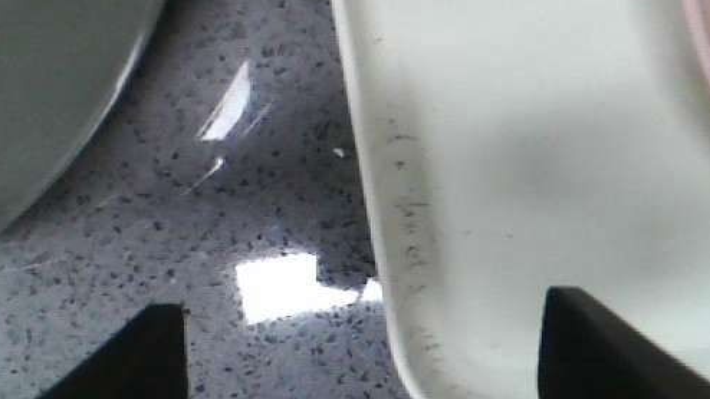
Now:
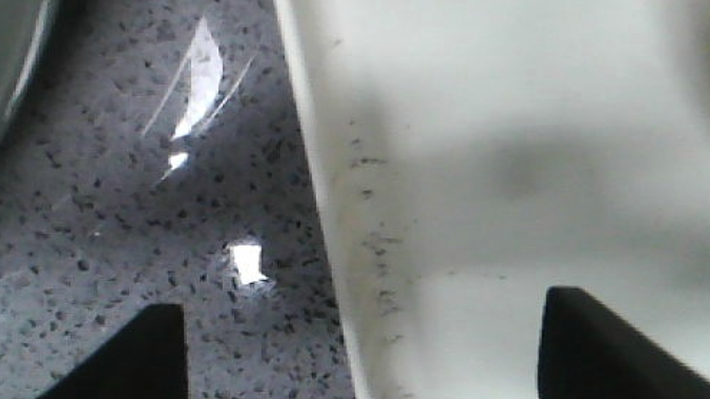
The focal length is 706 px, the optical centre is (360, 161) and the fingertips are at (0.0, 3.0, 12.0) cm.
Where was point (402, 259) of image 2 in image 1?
[427, 220]
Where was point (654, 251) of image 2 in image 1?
[640, 220]
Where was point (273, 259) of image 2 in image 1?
[319, 221]
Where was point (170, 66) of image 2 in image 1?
[240, 60]
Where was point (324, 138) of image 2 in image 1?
[366, 118]
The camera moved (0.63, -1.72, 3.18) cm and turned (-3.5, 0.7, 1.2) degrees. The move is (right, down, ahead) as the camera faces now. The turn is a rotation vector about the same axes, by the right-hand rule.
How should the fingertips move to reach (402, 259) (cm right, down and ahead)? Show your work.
Same point in image 1: (427, 220)
Lens distortion: small
Corrected for the turn = (427, 220) rotated by (3.5, -0.7, -1.2) degrees = (419, 175)
Disparity in y = 175 - 259 = -84 px
Pixels from centre = 175 - 161 = 14 px
Depth = (focal length · move down - pixels from centre · move ahead) / disparity = (706 · (-1.72) - 14 · 3.18) / (-84) = (-1214.32 - 44.52) / (-84) = -1258.84 / (-84) = 15.0 cm
Right of the camera = (x - centre x) · depth / focal length = (402 - 360) · 15.0 / 706 = 0.9 cm
Down from the camera = (y - centre y) · depth / focal length = (259 - 161) · 15.0 / 706 = 2.1 cm
From the fingertips = (right, down, depth) - fingertips = (0.9, 2.1, 15.0) - (0.0, 3.0, 12.0) = (0.9, -0.9, 3.0) cm
Between the fingers? no
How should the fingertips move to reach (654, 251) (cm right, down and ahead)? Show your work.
Same point in image 1: (640, 220)
Lens distortion: small
Corrected for the turn = (640, 220) rotated by (3.5, -0.7, -1.2) degrees = (630, 171)
Disparity in y = 171 - 251 = -80 px
Pixels from centre = 171 - 161 = 10 px
Depth = (focal length · move down - pixels from centre · move ahead) / disparity = (706 · (-1.72) - 10 · 3.18) / (-80) = (-1214.32 - 31.8) / (-80) = -1246.12 / (-80) = 15.6 cm
Right of the camera = (x - centre x) · depth / focal length = (654 - 360) · 15.6 / 706 = 6.5 cm
Down from the camera = (y - centre y) · depth / focal length = (251 - 161) · 15.6 / 706 = 2.0 cm
From the fingertips = (right, down, depth) - fingertips = (6.5, 2.0, 15.6) - (0.0, 3.0, 12.0) = (6.5, -1.0, 3.6) cm
Between the fingers? no
